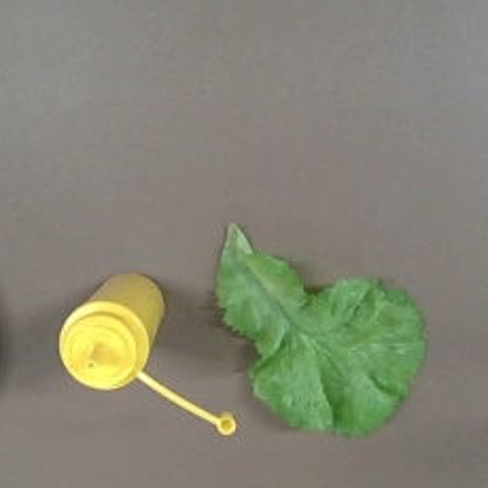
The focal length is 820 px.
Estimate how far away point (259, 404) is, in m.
0.583
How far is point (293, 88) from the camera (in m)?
0.539
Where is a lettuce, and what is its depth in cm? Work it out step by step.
Pixel: (327, 346)
Opposite edges: (222, 311), (410, 382)
Span in pixels = √((410 - 222)² + (382 - 311)²) = 201 px
Actual span ≈ 14.1 cm
Depth = focal length × actual span / span in pixels = 820 × 14.1 / 201 = 57.5 cm
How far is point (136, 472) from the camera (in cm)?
59.4
